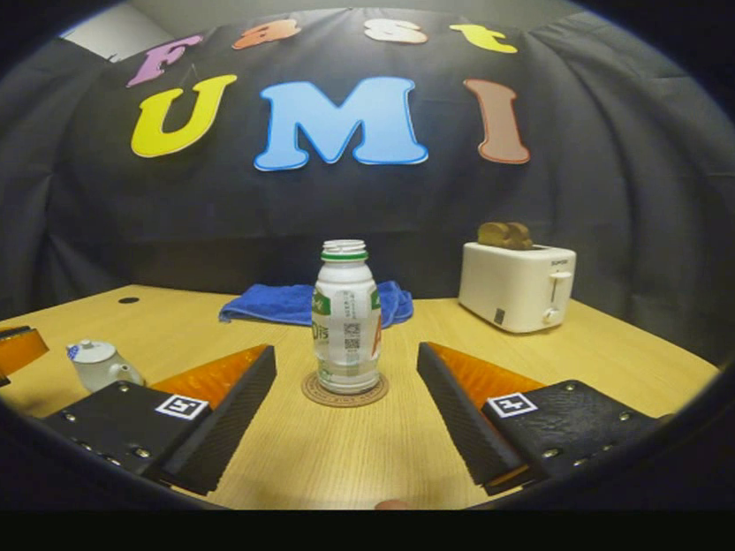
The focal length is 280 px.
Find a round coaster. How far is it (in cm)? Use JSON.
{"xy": [326, 397], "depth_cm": 24.1}
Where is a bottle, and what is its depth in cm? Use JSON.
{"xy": [345, 294], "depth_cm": 22.7}
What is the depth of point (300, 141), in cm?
55.6
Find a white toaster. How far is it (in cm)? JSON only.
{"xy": [518, 281], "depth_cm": 35.1}
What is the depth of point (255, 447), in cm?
16.0
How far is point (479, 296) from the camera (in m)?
0.460
